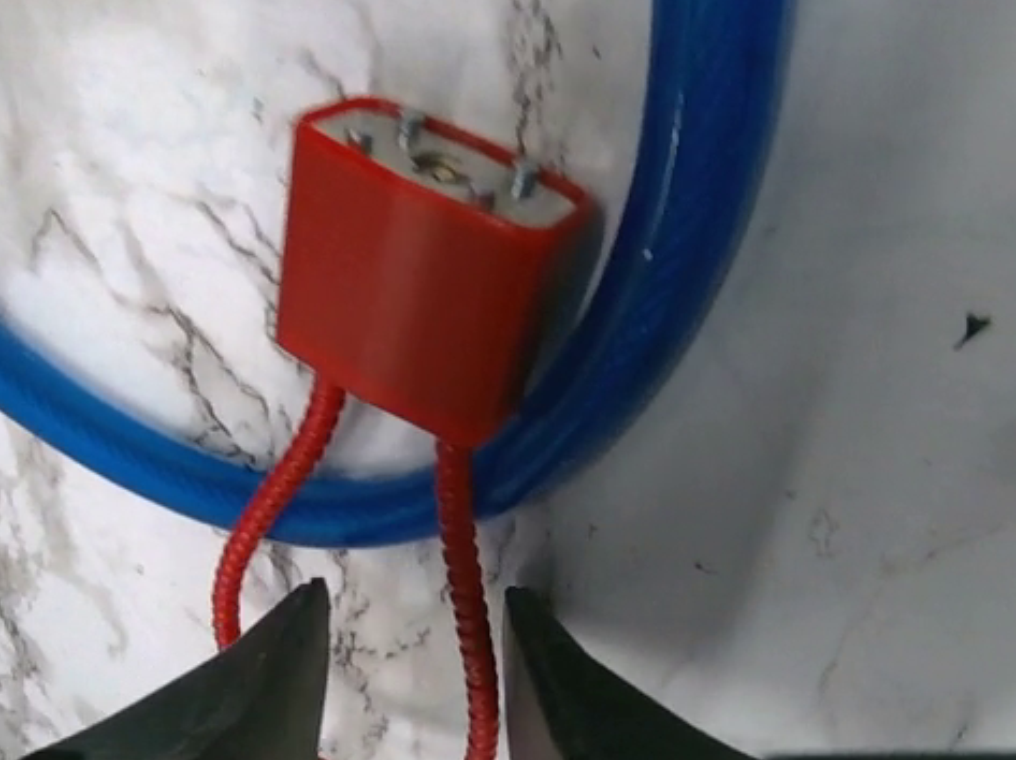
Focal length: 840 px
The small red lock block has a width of 0.033 m.
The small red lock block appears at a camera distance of 0.091 m.
